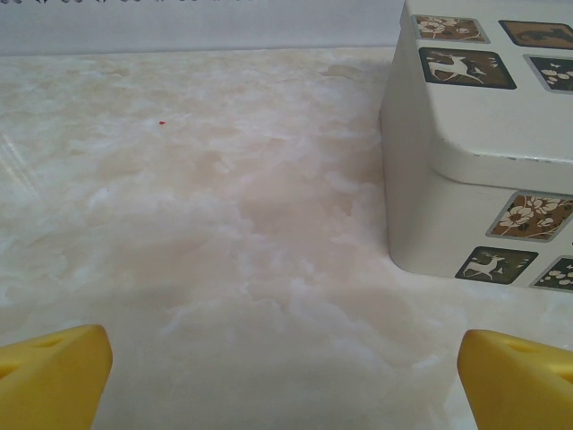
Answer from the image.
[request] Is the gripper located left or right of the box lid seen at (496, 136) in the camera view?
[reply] left
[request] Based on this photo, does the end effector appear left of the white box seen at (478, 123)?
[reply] yes
